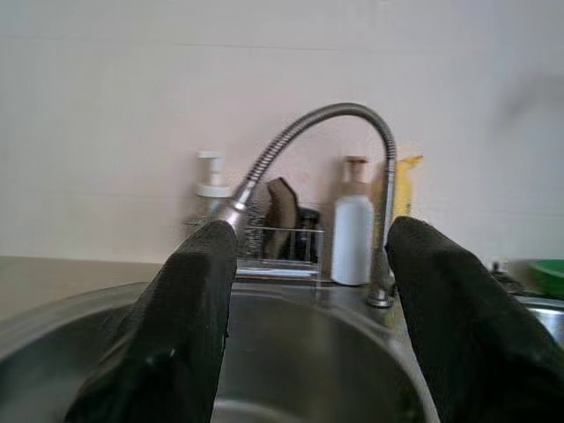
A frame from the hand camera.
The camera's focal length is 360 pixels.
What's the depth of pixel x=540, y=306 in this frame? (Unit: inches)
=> 19.6 inches
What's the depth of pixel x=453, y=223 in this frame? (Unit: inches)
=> 22.5 inches
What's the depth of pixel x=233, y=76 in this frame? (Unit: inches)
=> 21.8 inches
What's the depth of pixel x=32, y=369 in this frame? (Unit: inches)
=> 13.6 inches
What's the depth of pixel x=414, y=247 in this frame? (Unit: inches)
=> 3.4 inches
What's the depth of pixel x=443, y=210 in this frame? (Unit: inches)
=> 22.4 inches
